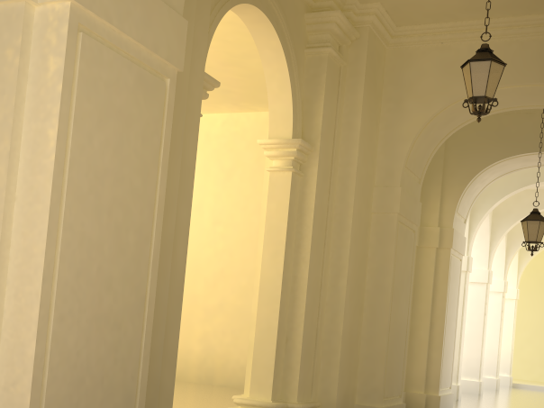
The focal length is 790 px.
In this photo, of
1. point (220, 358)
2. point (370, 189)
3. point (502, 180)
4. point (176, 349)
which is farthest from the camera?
point (502, 180)

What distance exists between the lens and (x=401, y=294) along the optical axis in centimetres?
1341

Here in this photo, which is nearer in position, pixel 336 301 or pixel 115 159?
pixel 115 159

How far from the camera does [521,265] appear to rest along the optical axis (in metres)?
32.5

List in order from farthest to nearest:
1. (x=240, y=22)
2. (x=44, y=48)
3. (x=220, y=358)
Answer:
(x=220, y=358) → (x=240, y=22) → (x=44, y=48)

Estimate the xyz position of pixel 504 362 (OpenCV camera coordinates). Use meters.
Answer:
(9.44, 6.44, 32.02)

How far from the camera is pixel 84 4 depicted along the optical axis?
5.41 m

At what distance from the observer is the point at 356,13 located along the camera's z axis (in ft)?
41.5

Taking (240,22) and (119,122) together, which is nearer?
(119,122)

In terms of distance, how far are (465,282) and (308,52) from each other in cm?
1181

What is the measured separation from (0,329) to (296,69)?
7.41m

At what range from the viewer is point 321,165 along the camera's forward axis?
11.9m

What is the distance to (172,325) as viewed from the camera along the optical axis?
8018 mm

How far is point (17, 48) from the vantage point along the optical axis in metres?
5.33

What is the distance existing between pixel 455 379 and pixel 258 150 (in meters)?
8.41

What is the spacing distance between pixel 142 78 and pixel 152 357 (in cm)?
259

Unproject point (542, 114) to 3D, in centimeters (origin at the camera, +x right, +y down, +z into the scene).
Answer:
(554, -179, 1683)

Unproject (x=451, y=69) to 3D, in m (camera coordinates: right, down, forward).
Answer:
(2.85, -2.11, 13.07)

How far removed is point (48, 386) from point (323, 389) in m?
7.37

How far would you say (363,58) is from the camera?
12634mm

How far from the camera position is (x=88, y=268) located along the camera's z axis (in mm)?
5503

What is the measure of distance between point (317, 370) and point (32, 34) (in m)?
7.79

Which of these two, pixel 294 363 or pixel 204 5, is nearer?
pixel 204 5
